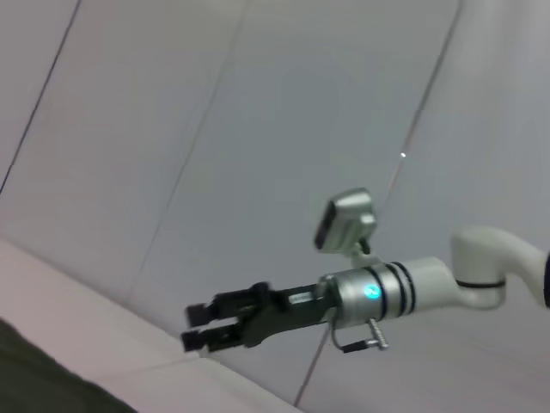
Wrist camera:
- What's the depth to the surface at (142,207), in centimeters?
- 97.3 centimeters
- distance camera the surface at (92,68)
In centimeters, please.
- 104.3 centimeters
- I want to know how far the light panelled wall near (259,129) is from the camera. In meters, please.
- 0.919 meters
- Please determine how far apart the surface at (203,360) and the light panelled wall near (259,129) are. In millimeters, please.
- 403 millimeters
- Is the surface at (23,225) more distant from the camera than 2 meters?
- no
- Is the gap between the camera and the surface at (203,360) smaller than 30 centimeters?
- no
